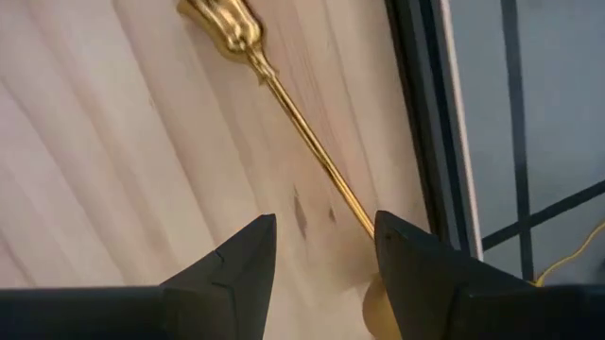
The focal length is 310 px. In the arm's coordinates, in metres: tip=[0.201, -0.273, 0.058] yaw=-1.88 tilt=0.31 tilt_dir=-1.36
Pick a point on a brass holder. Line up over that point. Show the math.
Brass holder: pixel (225, 18)
Spot straight below the gripper: (286, 178)
Gap right in the picture ≈ -0.031 m
Gap up in the picture ≈ 0.078 m
Picture right, in the arm's axes = (cos(yaw), sin(yaw)) = (cos(-1.88), sin(-1.88)) = (-0.304, -0.953)
Picture up, in the arm's axes = (-sin(yaw), cos(yaw)) = (0.953, -0.304)
Move = gap right * picture right + gap up * picture up = -0.031 * (-0.304, -0.953) + 0.078 * (0.953, -0.304) = (0.084, 0.006) m
Target = tip + move = (0.201, -0.273) + (0.084, 0.006) = (0.285, -0.267) m
Length of the move = sqrt(0.084^2 + 0.006^2) = 0.084 m
Lined up before the move (within 0.02 m)? 0.084 >= 0.02, so no
